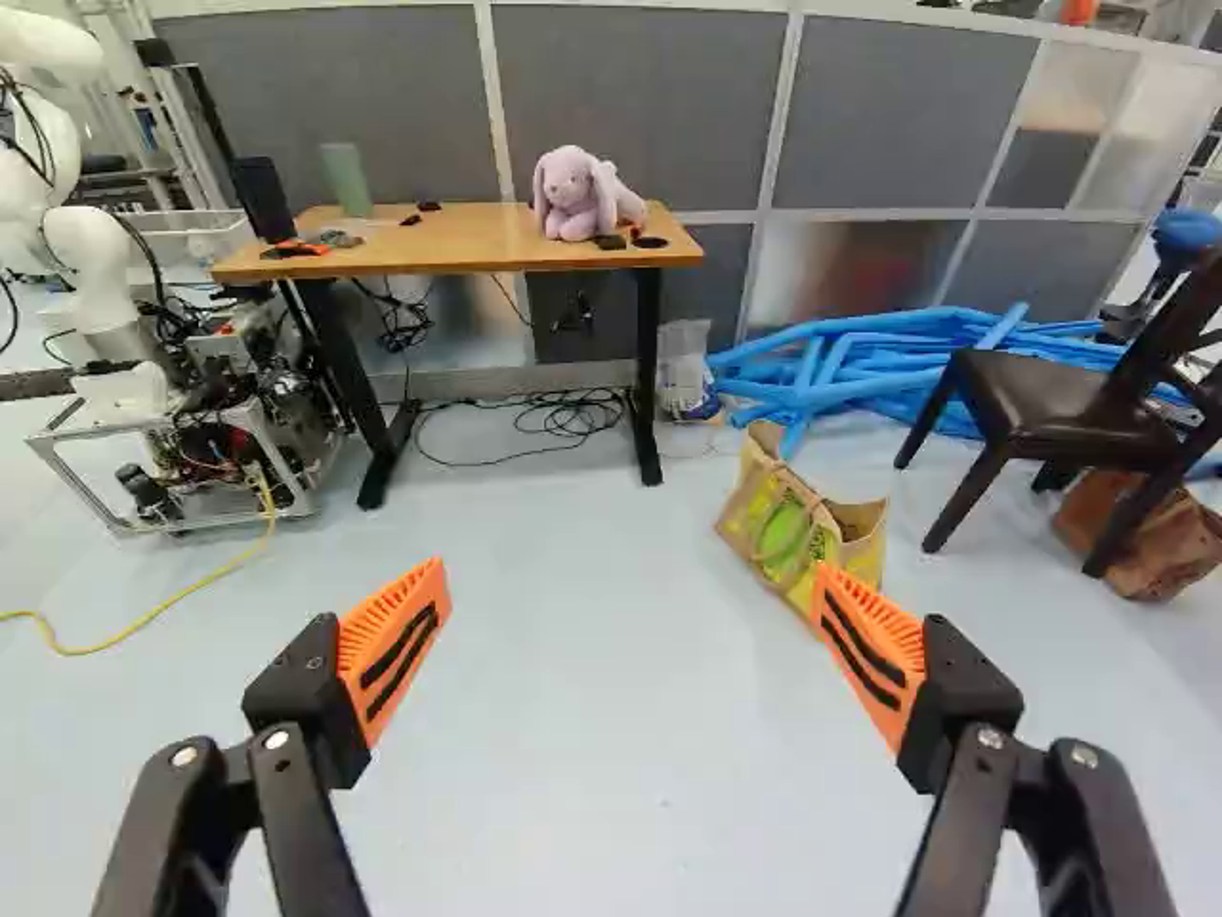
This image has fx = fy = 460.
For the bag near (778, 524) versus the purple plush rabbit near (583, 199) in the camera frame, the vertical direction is down.
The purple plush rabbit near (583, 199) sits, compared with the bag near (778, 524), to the left in the photo.
